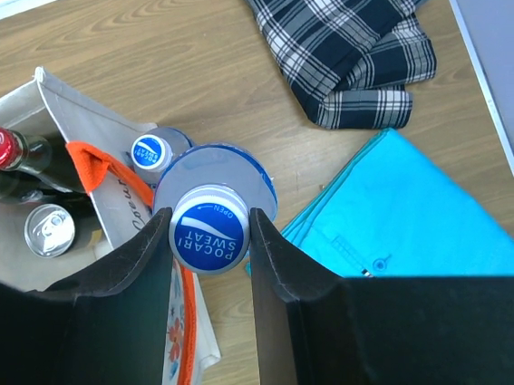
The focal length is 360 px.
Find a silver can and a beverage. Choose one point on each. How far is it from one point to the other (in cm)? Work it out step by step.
Silver can: at (49, 226), depth ≈ 36.3 cm
Beverage: at (3, 149), depth ≈ 22.8 cm
Difference across the image ≈ 8.0 cm
Depth difference = 36.3 - 22.8 = 13.5 cm
Total distance = √(difference across the image² + depth difference²) = √(8.0² + 13.5²) = 15.7 cm
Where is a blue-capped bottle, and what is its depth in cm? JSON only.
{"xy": [154, 149], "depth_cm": 29.7}
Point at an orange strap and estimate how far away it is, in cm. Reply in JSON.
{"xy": [93, 163], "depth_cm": 25.4}
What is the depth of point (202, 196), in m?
0.131
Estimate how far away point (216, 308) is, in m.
0.488
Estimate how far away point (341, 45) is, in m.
0.447
